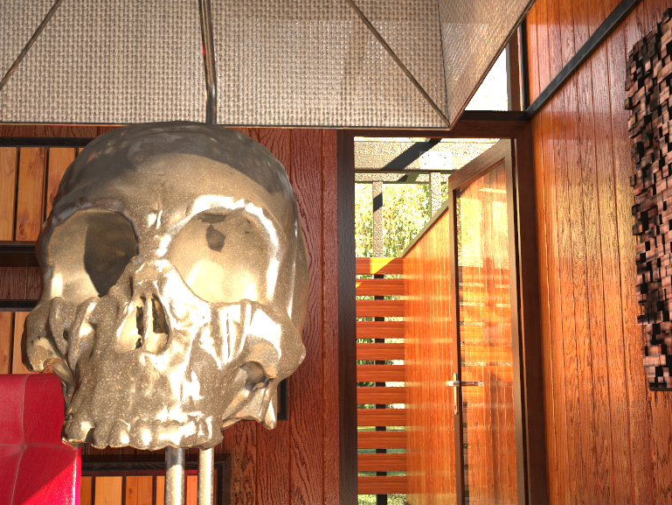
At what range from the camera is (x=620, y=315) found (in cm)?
219

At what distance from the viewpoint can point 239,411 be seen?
0.32 m

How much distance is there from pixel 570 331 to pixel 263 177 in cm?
239

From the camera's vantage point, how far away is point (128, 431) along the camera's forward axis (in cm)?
25

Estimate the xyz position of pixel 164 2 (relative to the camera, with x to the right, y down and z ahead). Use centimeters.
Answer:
(-11, -17, 52)

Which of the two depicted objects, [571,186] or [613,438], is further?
[571,186]

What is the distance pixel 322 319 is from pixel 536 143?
3.42 feet

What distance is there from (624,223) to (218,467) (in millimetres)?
1428

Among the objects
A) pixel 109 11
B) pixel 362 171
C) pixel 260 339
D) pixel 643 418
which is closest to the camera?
pixel 260 339

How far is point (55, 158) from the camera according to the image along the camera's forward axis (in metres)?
2.54

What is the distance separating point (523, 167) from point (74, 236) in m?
2.80

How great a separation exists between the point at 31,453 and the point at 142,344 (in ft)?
4.97

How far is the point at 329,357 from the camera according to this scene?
9.21ft

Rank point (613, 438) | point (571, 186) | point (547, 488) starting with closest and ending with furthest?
point (613, 438)
point (571, 186)
point (547, 488)

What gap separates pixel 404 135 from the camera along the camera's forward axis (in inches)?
117

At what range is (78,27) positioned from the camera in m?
0.52

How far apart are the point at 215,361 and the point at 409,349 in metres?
5.65

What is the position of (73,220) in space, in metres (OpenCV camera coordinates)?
(-0.10, -0.01, 0.30)

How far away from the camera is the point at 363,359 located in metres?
6.04

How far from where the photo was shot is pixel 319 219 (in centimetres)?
289

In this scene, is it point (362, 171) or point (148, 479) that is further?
point (362, 171)

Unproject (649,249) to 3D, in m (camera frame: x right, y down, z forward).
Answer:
(0.77, -0.01, 1.90)

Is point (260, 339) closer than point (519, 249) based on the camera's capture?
Yes
